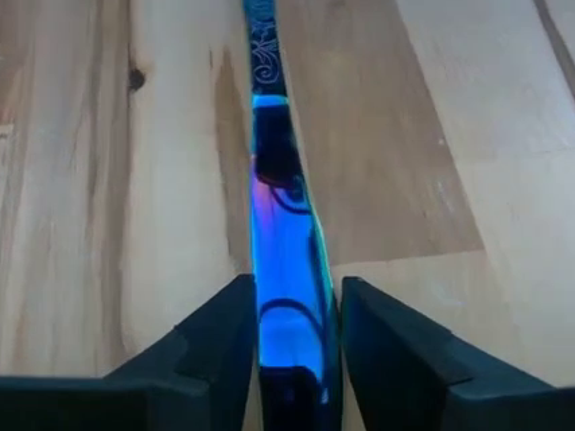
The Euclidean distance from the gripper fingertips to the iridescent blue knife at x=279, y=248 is 1.4 centimeters.
